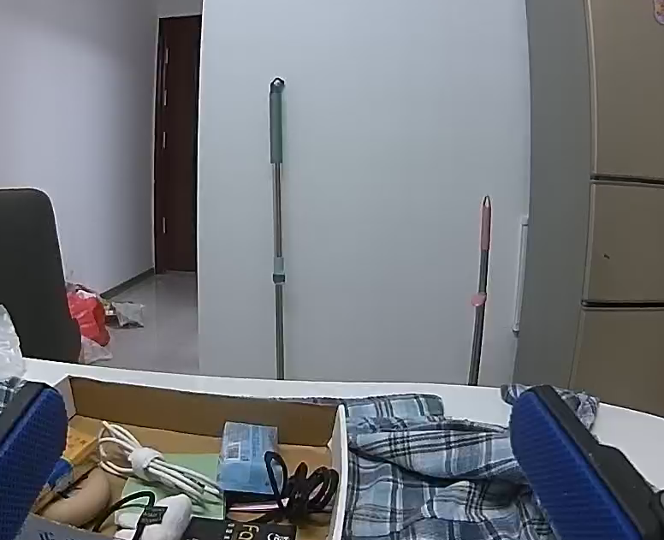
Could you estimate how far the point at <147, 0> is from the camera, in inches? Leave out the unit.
146
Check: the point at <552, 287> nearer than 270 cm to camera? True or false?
True.
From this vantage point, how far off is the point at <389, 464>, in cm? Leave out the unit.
39
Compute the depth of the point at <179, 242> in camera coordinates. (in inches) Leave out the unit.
168
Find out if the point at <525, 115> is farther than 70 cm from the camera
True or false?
True.
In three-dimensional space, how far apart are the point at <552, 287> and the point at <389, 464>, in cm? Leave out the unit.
95
